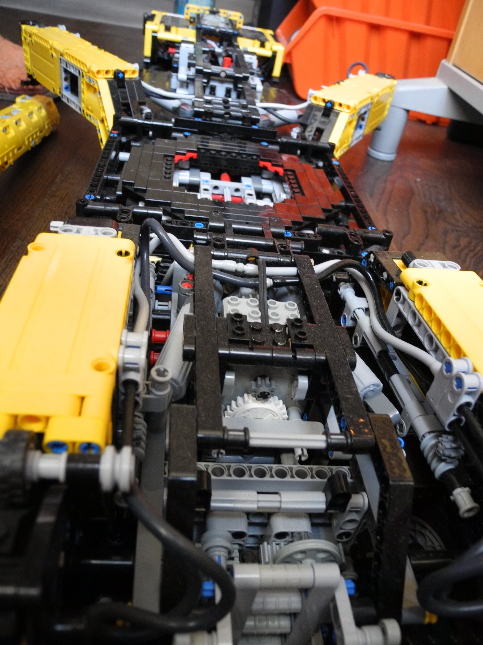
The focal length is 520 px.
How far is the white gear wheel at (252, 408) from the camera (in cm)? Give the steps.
Edge pixels: (224, 411), (287, 415)
Actual size ≈ 2.5 cm
Apparent size = √((287 - 224)² + (415 - 411)²) = 63 px
Distance = focal length · actual size / apparent size = 520 · 2.5 / 63 = 20.6 cm
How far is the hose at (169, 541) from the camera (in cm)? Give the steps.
Edge pixels: (134, 484), (134, 639)
Actual size ≈ 4.3 cm
Apparent size = 639 - 484 = 155 px
Distance = focal length · actual size / apparent size = 520 · 4.3 / 155 = 14.4 cm
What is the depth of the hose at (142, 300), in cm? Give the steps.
Edge pixels: (139, 258), (139, 332)
Actual size ≈ 3.0 cm
Apparent size = 332 - 258 = 74 px
Distance = focal length · actual size / apparent size = 520 · 3.0 / 74 = 21.1 cm
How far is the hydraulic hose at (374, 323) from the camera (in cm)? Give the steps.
Edge pixels: (325, 262), (438, 372)
Actual size ≈ 6.9 cm
Apparent size = √((438 - 325)² + (372 - 262)²) = 158 px
Distance = focal length · actual size / apparent size = 520 · 6.9 / 158 = 22.7 cm
